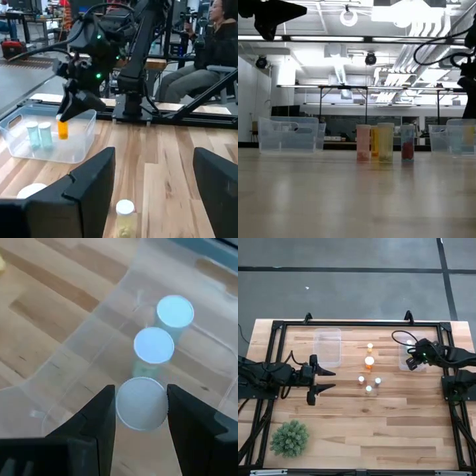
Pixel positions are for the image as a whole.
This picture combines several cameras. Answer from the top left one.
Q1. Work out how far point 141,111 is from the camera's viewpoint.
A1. From where the picture was taken, point 141,111 is about 70.5 centimetres away.

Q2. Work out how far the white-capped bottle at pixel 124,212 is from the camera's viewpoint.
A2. From where the picture was taken, the white-capped bottle at pixel 124,212 is about 31.0 centimetres away.

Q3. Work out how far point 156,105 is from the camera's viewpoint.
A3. From where the picture was taken, point 156,105 is about 77.7 centimetres away.

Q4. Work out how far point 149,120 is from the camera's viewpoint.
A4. From where the picture was taken, point 149,120 is about 67.9 centimetres away.

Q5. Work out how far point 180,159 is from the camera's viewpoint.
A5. From where the picture was taken, point 180,159 is about 53.0 centimetres away.

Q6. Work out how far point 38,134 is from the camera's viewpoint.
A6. From where the picture was taken, point 38,134 is about 53.5 centimetres away.

